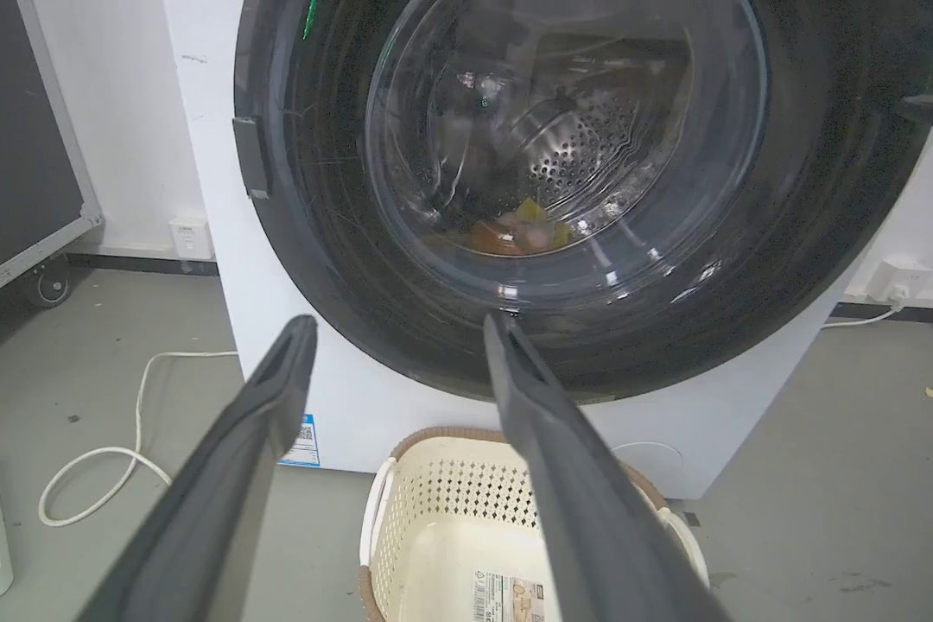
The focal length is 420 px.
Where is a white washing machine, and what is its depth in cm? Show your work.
Position in the image: (613, 167)
Endpoints: (216, 249), (862, 249)
Size in the image = 862 - 216 = 646 px
Actual size ≈ 55.4 cm
Distance = focal length × actual size / size in the image = 420 × 55.4 / 646 = 36.0 cm
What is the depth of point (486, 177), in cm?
40.3
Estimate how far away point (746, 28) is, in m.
0.292
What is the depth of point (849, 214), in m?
0.301
